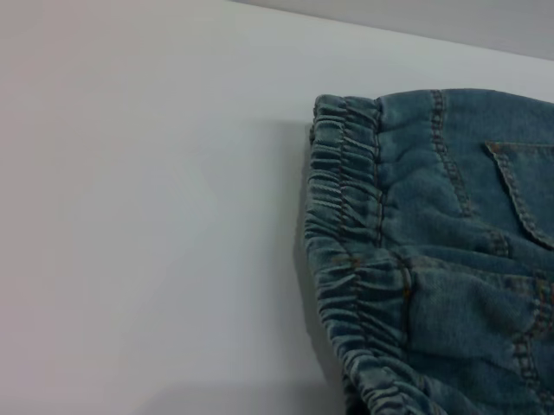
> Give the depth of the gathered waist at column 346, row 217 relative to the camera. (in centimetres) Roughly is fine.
34 cm.
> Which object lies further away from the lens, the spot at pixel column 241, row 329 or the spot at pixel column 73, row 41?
The spot at pixel column 73, row 41.
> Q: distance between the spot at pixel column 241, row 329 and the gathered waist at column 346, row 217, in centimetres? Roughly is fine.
10 cm.
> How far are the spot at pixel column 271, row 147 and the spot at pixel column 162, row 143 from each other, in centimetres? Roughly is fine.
8 cm.
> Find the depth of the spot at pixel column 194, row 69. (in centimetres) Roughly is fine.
40 cm.
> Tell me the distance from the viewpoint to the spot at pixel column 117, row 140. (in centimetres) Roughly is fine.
35 cm.
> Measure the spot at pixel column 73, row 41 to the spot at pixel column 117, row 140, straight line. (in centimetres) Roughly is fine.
10 cm.
